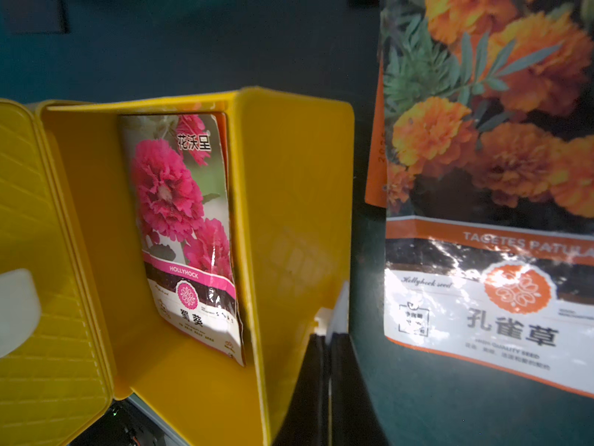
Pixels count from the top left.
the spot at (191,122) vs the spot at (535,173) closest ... the spot at (535,173)
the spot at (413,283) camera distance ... 122 mm
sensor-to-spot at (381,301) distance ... 144 mm
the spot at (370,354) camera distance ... 157 mm
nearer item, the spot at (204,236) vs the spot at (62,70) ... the spot at (204,236)
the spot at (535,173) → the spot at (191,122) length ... 160 mm
